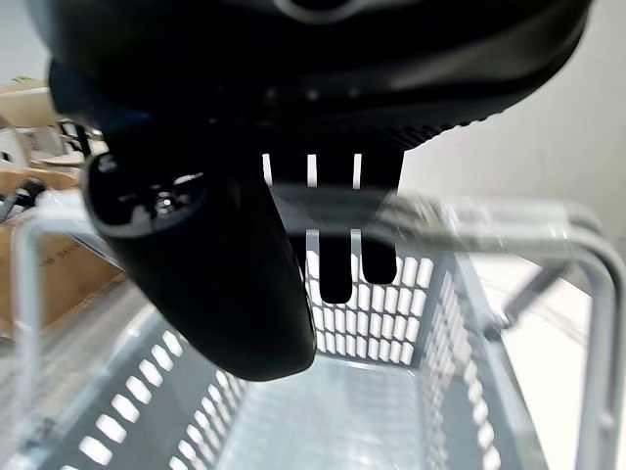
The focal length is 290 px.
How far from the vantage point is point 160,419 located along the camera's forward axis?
22.7 cm

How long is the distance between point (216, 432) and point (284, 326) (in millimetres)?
291

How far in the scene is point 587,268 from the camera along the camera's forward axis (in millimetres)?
120

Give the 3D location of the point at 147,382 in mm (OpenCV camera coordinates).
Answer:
(-121, 102, 219)

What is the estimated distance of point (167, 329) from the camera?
0.786ft

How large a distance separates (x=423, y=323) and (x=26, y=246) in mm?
352

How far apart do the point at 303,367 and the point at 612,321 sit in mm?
137

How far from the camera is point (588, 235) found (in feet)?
0.334

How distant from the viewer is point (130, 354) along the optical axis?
0.683ft

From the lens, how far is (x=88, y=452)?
17.8 centimetres

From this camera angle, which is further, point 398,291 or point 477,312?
point 398,291

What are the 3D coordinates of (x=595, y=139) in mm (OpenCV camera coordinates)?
(555, -204, 579)

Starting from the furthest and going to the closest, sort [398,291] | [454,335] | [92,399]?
[398,291], [454,335], [92,399]

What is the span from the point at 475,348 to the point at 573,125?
24.63 inches

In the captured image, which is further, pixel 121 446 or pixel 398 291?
pixel 398 291

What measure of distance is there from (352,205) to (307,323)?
0.042 meters

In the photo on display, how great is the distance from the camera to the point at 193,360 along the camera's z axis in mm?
265

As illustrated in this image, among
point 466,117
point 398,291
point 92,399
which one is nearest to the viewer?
point 466,117

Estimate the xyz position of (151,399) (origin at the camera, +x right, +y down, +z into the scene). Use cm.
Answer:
(-11.9, 11.6, 22.0)

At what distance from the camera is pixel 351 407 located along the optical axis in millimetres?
371

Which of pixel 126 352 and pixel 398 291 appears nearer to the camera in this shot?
pixel 126 352

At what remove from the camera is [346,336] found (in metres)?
0.401

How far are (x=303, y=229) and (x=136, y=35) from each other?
0.071m
